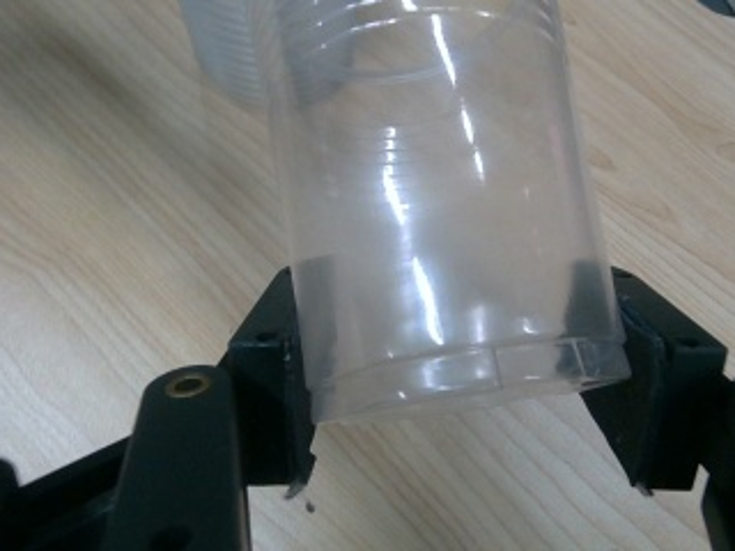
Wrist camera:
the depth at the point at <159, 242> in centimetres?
Looks like 19.7 centimeters.
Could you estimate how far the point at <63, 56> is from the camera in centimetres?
That's 22.4 centimeters.
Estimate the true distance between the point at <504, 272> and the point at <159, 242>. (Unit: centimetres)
Roughly 16.2 centimeters.
